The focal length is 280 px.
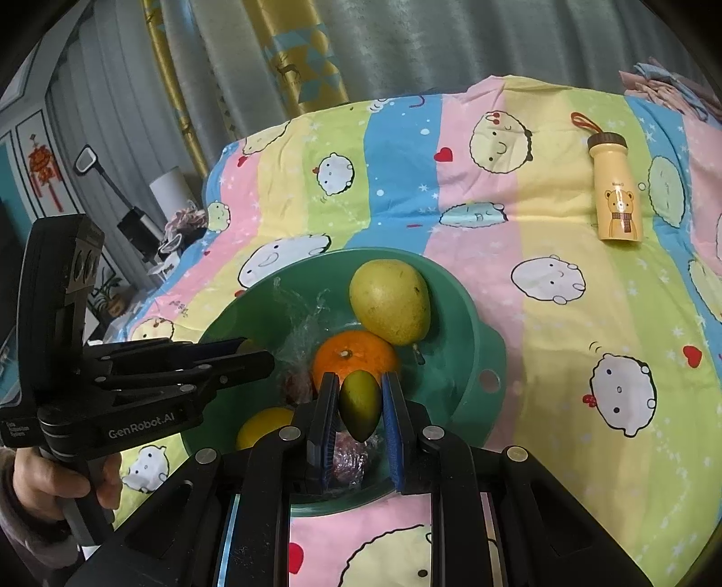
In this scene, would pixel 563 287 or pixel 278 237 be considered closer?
pixel 563 287

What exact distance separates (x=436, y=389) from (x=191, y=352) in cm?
16.9

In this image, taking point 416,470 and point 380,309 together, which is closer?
point 416,470

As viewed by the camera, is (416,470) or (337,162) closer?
(416,470)

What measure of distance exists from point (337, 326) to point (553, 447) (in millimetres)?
187

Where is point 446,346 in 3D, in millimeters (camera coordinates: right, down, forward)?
(61, 26, 185)

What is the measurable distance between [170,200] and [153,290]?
3.513ft

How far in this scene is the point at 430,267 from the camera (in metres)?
0.18

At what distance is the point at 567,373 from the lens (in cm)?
16.0

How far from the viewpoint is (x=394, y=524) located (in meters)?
0.13

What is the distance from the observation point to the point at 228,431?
178 millimetres

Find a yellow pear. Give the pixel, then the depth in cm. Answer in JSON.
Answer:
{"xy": [391, 303], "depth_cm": 17.7}

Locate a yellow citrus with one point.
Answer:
[264, 427]

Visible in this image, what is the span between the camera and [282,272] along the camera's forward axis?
24.0 cm

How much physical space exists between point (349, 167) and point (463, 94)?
226mm

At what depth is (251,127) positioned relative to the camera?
0.80 m

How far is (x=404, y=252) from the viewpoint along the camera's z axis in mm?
204

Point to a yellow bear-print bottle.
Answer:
[616,190]

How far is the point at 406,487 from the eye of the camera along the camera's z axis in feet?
0.22

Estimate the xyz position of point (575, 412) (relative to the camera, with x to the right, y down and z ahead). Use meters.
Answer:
(0.148, 0.071, 0.138)

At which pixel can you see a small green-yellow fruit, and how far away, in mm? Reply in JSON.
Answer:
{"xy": [360, 407], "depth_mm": 106}

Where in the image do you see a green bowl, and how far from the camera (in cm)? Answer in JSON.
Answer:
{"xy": [469, 316], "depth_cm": 14.3}
